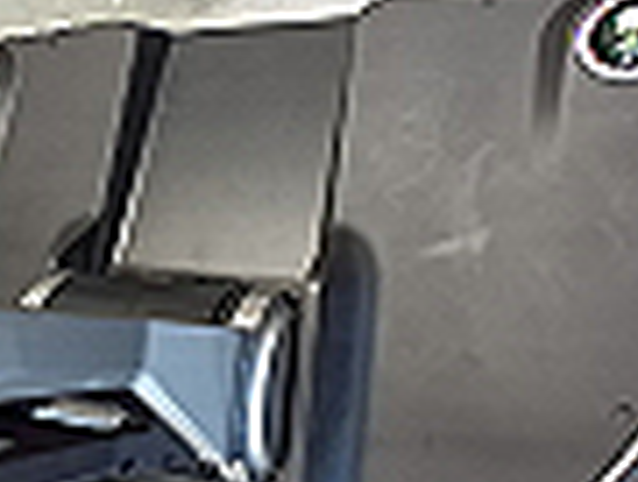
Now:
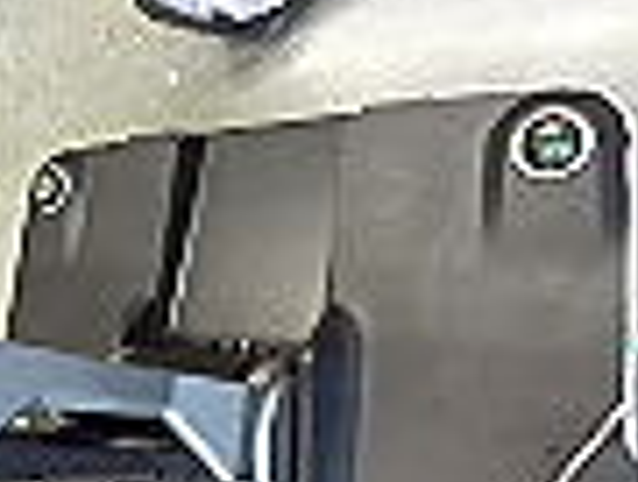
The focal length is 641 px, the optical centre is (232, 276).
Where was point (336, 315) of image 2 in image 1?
[346, 241]
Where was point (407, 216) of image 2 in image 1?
[438, 122]
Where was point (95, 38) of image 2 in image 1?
out of view
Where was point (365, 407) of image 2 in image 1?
[378, 355]
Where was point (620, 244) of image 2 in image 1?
out of view
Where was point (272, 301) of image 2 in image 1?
[252, 230]
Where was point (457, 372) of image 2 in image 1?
[499, 312]
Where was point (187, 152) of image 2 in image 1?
[149, 46]
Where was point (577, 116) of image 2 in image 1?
out of view
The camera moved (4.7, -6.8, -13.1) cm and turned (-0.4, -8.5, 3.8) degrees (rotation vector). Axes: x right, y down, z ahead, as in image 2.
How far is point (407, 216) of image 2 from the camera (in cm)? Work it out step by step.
Match in image 1: (438, 122)
Lens distortion: small
Corrected for the turn = (438, 122) rotated by (0.4, 8.5, -3.8) degrees = (538, 90)
Shift in x = 538 - 407 = 131 px
Pixels from centre = 538 - 232 = 306 px
Depth = (focal length * move right - pixels from centre * move ahead) / shift = (641 * 4.7 - 306 * (-13.1)) / 131 = (3012.7 - (-4008.6)) / 131 = 7021.3 / 131 = 53.6 cm
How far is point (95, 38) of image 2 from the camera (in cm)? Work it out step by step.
Match in image 1: out of view, so can't triangulate
Depth: about 111.8 cm
